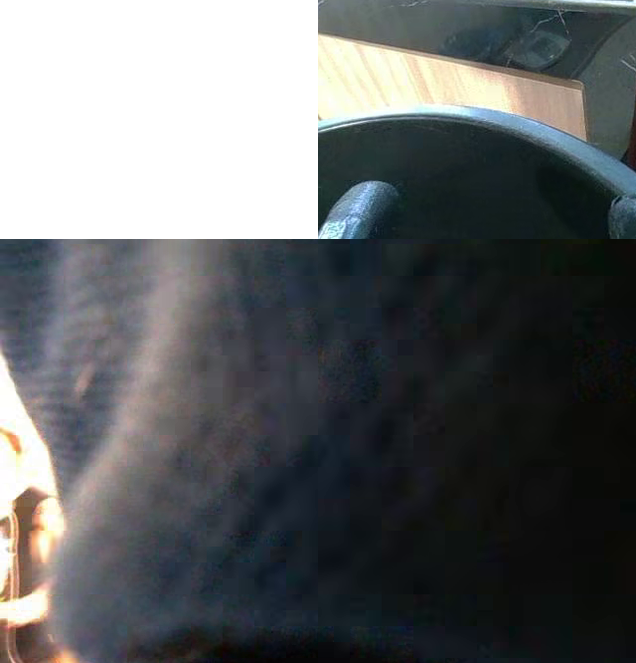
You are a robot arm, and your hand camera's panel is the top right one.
What's the camera's distance to the black basket near [451, 125]?

Approx. 17.2 cm.

i need the depth for the spot at pixel [574, 125]

Approx. 49.3 cm.

Need depth of the spot at pixel [578, 125] from the camera.

Approx. 48.8 cm.

